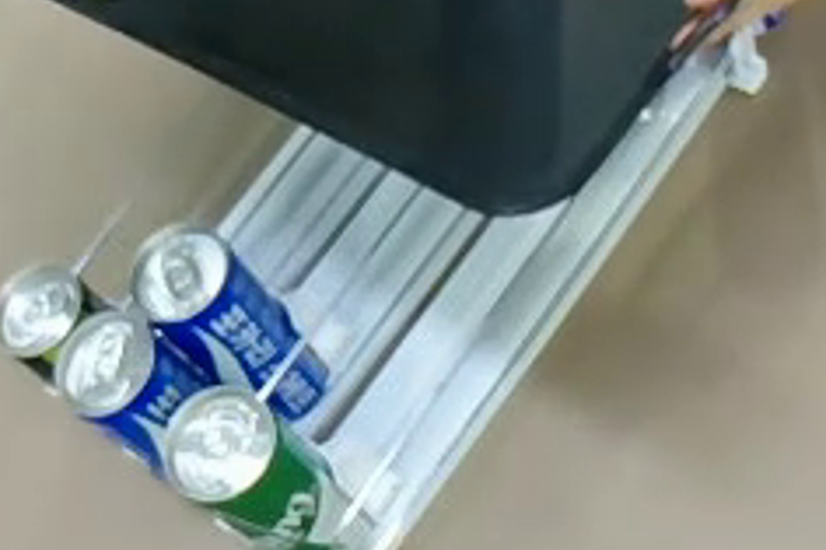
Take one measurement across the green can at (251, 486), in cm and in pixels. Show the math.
Physical size ≈ 4.8 cm
Opposite edges: (222, 520), (296, 435)
Size in the image = √((296 − 222)² + (520 − 435)²) = 113 px
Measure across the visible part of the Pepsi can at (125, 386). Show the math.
Physical size ≈ 4.7 cm
Opposite edges: (98, 423), (160, 339)
Size in the image = √((160 − 98)² + (423 − 339)²) = 104 px
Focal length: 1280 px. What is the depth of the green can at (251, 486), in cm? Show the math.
Depth = focal length × physical size ÷ size in the image = 1280 × 4.8 ÷ 113 = 54.4 cm
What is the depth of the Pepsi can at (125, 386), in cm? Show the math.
Depth = focal length × physical size ÷ size in the image = 1280 × 4.7 ÷ 104 = 57.8 cm
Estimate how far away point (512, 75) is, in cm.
50.7
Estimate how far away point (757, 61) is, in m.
0.685
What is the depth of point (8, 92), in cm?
87.8
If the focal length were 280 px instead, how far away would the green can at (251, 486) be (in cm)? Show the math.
Depth = focal length × physical size ÷ size in the image = 280 × 4.8 ÷ 113 = 11.9 cm
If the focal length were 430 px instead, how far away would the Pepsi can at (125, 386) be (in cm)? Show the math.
Depth = focal length × physical size ÷ size in the image = 430 × 4.7 ÷ 104 = 19.4 cm
